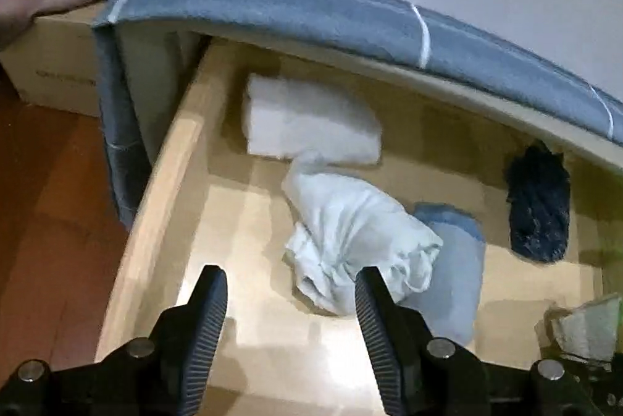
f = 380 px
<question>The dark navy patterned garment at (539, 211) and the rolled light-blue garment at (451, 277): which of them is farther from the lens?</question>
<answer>The dark navy patterned garment</answer>
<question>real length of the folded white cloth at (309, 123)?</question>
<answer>9.7 centimetres</answer>
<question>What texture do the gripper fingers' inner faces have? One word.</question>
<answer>Ridged</answer>
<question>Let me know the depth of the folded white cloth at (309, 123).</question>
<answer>24.8 centimetres</answer>
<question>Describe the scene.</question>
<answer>A gripper with two black fingers reaches over an open, light wooden drawer holding a few pieces of fabric in white, grey-blue and dark colours. Blue fabric with white stripes hangs above the drawer. A cardboard box sits on a reddish-brown floor to the left.</answer>
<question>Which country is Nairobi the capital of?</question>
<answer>Kenya</answer>
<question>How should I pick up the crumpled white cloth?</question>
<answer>Pinch a raised fold and lift gently.</answer>
